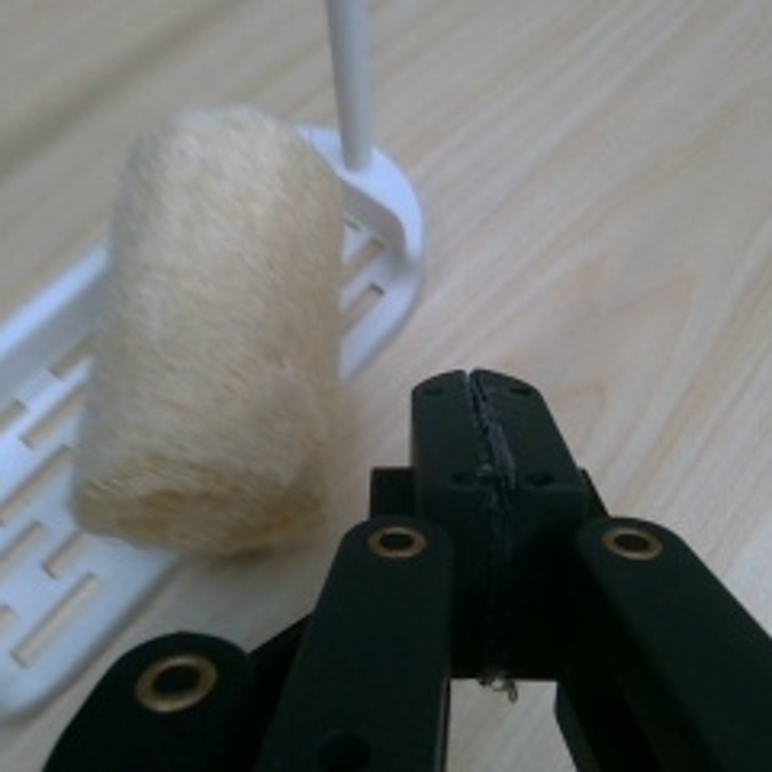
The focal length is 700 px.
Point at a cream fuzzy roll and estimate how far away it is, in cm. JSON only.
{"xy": [210, 384], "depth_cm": 12.0}
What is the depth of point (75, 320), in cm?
16.9
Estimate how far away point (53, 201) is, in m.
0.19
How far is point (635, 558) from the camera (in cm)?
6.8
